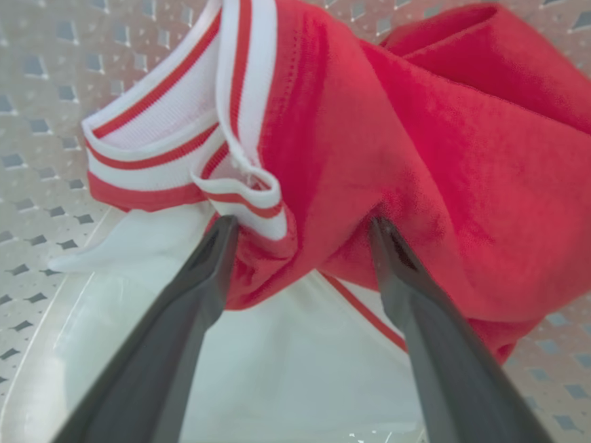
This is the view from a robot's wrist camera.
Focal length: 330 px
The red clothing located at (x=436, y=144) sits 10.6cm from the camera.
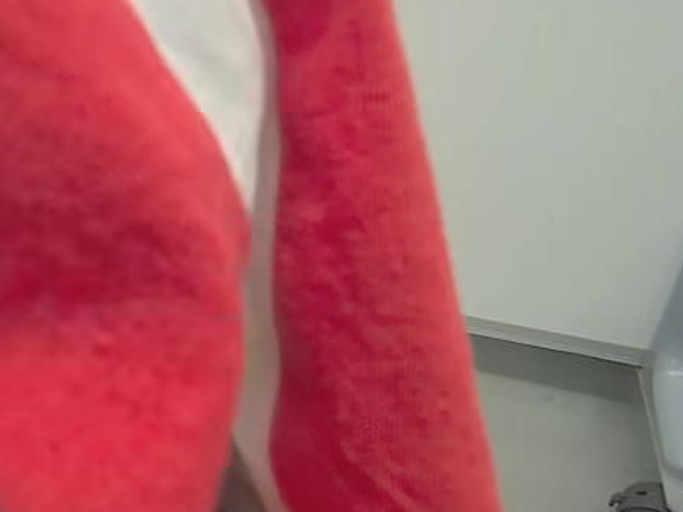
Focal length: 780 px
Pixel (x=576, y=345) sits 85.9cm from the camera.
